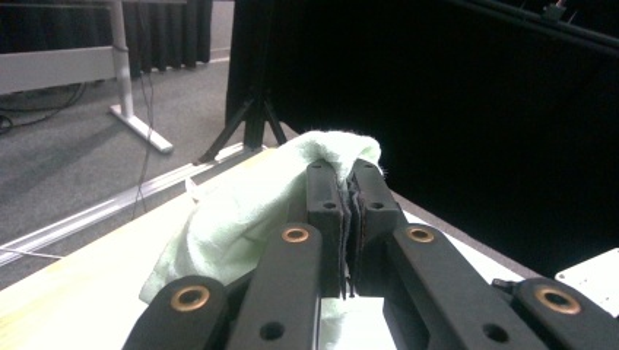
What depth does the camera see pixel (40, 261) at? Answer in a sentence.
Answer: Pixel (40, 261) has a depth from the camera of 104.2 centimeters.
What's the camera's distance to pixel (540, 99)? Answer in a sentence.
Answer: Pixel (540, 99) sits 100.9 centimeters from the camera.
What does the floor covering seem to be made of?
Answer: Grey carpet
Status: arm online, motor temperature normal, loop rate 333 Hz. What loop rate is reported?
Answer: 333 Hz
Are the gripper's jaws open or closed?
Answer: The jaws are closed, pinching what they hold.
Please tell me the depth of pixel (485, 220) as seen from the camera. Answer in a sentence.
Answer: In camera coordinates, pixel (485, 220) has a depth of 128.7 centimeters.
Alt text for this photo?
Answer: A black robot gripper holds a pale green cloth above a table.
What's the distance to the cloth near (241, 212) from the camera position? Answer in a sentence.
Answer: The estimated depth of the cloth near (241, 212) from the camera is 10.7 centimeters.
